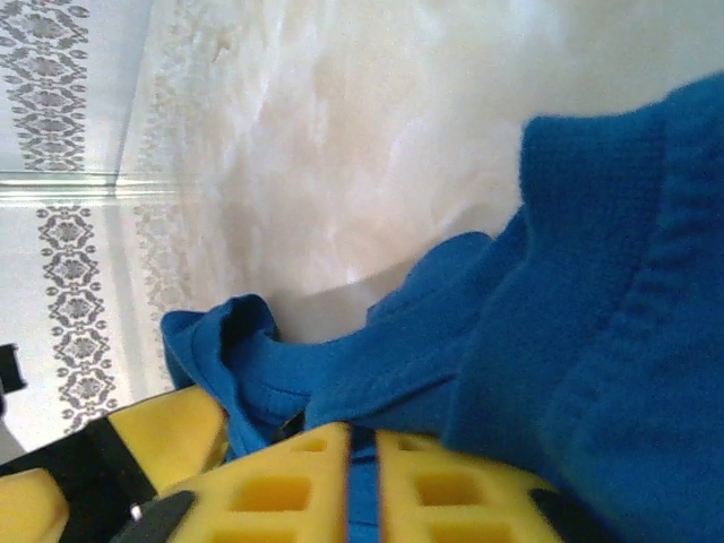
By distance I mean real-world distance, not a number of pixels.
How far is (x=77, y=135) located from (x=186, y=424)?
1.752 feet

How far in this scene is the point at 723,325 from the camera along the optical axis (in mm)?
50

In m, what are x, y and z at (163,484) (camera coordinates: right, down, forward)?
(-0.087, 0.091, 0.193)

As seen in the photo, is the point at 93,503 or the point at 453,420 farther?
the point at 93,503

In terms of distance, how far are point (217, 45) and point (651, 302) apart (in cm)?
23.5

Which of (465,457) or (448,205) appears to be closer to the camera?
(465,457)

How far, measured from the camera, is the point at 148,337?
1.780ft

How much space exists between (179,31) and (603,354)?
0.31 meters

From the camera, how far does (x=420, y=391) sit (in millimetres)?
83

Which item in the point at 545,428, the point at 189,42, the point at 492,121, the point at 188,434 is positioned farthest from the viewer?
the point at 189,42

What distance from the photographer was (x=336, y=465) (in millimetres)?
71

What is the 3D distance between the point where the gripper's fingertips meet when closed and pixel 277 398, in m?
0.06

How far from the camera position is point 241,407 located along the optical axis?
0.514 ft

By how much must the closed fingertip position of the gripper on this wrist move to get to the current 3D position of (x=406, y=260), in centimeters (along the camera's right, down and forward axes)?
(1.1, -4.0, 2.8)

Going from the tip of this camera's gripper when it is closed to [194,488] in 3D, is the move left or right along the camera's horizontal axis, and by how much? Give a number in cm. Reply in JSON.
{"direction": "left", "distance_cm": 2.5}

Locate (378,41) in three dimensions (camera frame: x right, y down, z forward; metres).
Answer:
(0.004, -0.064, 0.120)

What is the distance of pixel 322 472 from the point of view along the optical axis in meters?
0.07

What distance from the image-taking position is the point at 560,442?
63 mm

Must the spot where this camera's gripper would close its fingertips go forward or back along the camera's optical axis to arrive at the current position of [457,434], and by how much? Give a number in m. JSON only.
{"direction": "back", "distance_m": 0.019}

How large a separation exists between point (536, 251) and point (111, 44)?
494mm

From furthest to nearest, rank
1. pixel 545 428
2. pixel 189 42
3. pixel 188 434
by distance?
pixel 189 42, pixel 188 434, pixel 545 428

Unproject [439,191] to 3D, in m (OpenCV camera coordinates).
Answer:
(0.019, -0.020, 0.108)

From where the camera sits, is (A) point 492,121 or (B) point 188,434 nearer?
(A) point 492,121

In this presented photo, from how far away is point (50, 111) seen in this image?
508 millimetres

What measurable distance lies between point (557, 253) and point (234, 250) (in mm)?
198

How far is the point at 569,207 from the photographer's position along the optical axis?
6.3 centimetres

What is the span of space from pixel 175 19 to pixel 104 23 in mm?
168
